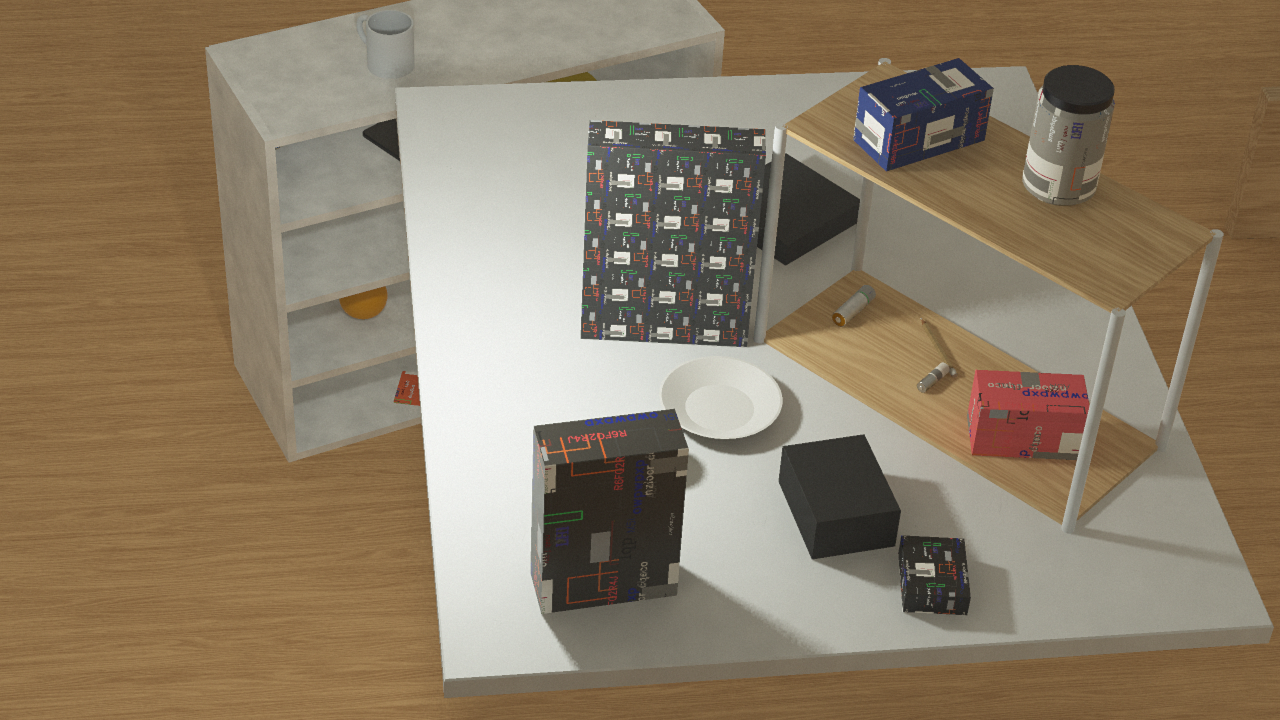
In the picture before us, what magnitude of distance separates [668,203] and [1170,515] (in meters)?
0.678

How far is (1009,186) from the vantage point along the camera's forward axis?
2583mm

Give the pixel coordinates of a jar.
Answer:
(1069,135)

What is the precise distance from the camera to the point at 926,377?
2.790m

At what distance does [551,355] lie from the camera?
111.06 inches

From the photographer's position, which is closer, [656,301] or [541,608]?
[541,608]

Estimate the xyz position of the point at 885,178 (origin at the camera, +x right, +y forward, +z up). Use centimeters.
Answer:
(27.2, 258.4, 20.1)

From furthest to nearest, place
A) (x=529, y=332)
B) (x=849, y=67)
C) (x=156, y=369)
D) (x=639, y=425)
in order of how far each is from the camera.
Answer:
(x=849, y=67) > (x=156, y=369) > (x=529, y=332) > (x=639, y=425)

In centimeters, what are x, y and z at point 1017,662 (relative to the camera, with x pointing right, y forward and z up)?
(60.7, 374.2, -48.6)

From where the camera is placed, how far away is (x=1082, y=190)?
100.14 inches

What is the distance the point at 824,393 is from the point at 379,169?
1.253 meters

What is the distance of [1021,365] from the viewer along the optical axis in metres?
2.836

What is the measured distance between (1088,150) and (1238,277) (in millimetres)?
2128

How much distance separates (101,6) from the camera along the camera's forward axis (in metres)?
5.059

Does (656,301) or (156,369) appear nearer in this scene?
(656,301)

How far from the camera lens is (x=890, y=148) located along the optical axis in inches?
101.27

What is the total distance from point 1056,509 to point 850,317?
380 millimetres

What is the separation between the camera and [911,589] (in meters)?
2.513
